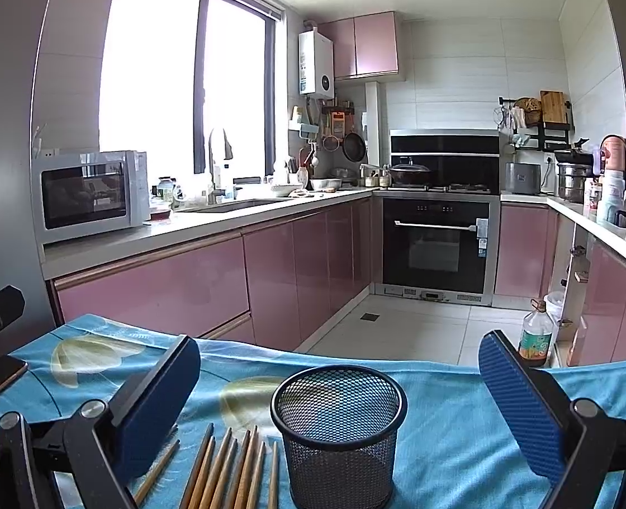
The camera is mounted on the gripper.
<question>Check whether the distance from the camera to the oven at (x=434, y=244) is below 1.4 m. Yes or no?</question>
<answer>no</answer>
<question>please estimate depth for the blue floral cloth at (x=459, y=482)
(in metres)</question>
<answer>0.22</answer>
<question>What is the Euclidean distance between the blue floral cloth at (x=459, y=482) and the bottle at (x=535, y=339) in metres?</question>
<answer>1.53</answer>
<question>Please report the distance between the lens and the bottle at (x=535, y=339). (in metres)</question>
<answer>1.39</answer>
